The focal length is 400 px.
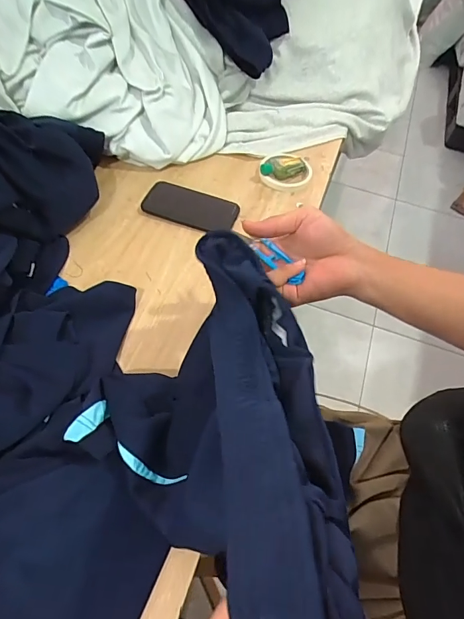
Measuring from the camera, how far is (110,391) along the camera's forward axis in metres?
0.427

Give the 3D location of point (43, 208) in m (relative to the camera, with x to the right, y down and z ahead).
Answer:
(-0.277, -0.149, 0.595)

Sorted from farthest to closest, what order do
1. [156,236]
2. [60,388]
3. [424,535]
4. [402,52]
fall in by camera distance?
[402,52], [156,236], [60,388], [424,535]

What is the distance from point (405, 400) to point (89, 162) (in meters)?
1.328

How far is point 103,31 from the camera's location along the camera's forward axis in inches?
26.61

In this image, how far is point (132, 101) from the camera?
0.696m

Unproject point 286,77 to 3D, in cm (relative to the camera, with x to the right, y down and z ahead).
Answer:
(11.4, -48.5, 84.4)

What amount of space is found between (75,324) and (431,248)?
1.841 meters

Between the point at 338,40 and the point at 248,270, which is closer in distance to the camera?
the point at 248,270

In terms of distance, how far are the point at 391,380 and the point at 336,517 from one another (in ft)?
4.321

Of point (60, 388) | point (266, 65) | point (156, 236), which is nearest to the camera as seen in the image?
point (60, 388)

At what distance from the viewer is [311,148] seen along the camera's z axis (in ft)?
2.629

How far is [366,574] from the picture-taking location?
0.393 m

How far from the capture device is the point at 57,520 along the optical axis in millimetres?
376

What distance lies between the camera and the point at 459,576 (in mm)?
329

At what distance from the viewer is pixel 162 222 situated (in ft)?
2.162

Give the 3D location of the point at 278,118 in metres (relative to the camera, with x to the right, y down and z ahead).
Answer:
(0.095, -0.387, 0.821)

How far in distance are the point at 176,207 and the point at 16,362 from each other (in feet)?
1.161

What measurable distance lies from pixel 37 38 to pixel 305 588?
0.839 metres

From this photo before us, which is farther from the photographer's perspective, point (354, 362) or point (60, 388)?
point (354, 362)

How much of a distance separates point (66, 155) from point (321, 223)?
418 millimetres

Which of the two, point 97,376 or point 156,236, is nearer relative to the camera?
point 97,376

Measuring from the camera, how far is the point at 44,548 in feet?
1.197
